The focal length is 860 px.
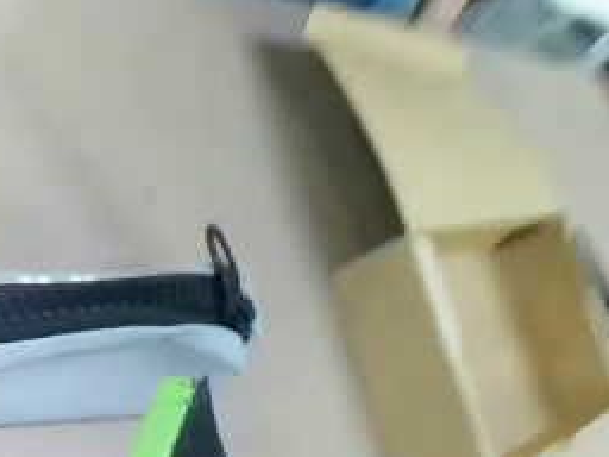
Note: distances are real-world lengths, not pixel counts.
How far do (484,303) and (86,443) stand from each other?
16.42 inches

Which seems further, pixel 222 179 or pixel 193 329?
pixel 222 179

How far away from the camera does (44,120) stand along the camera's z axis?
0.520 m

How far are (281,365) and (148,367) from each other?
0.452 feet

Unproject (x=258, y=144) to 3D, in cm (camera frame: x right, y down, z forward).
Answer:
(-3.5, -6.3, 64.6)

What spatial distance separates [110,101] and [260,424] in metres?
0.234

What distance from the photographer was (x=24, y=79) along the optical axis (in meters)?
0.520

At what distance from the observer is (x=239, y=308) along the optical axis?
1.518ft

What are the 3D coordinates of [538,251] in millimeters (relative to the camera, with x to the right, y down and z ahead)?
(216, 23, 778)

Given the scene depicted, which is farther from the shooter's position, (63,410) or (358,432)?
(358,432)

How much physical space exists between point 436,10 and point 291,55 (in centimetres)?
29.9

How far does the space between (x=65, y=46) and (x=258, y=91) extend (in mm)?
169

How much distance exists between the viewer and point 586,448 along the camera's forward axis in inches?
31.55

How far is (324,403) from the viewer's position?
60.0cm

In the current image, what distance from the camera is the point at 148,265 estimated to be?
1.772 feet

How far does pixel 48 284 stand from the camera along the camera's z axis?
0.386 meters

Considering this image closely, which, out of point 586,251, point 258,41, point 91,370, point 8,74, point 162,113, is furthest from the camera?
point 586,251

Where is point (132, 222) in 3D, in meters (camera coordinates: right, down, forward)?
(-0.110, -0.002, 0.541)

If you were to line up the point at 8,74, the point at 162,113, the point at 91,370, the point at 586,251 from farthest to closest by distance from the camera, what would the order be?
the point at 586,251, the point at 162,113, the point at 8,74, the point at 91,370

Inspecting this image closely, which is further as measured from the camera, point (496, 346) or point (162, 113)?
point (496, 346)

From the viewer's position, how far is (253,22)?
0.688 metres

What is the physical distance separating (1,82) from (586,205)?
705 mm

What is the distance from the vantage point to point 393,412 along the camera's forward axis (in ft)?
2.003
